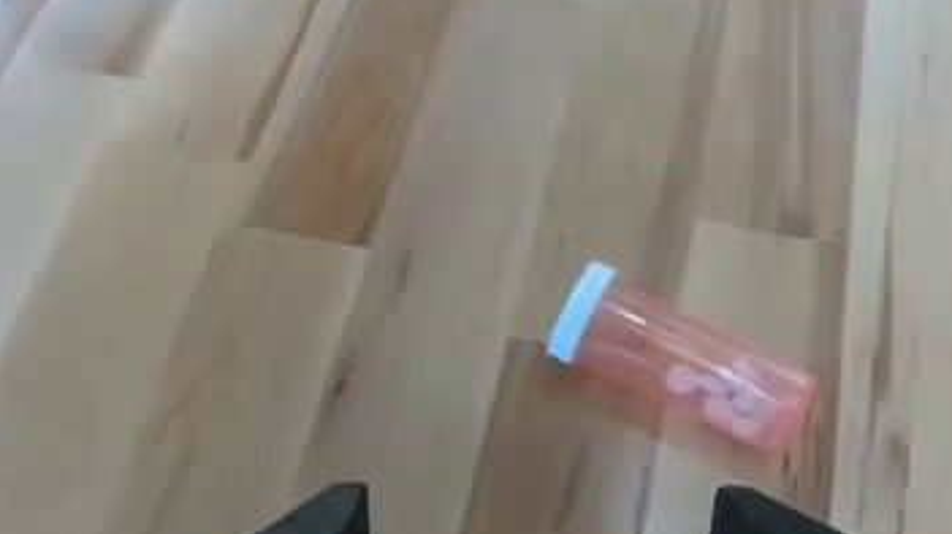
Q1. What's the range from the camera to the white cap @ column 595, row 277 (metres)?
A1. Approximately 0.215 metres.

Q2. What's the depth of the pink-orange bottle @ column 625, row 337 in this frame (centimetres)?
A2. Roughly 22.2 centimetres from the viewpoint.

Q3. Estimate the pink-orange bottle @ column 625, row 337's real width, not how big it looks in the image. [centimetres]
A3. Around 2.3 centimetres across.

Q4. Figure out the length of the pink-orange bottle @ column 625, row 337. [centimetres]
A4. About 6.5 centimetres.

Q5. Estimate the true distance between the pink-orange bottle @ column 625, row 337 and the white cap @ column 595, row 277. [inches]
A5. 0.7 inches or so.

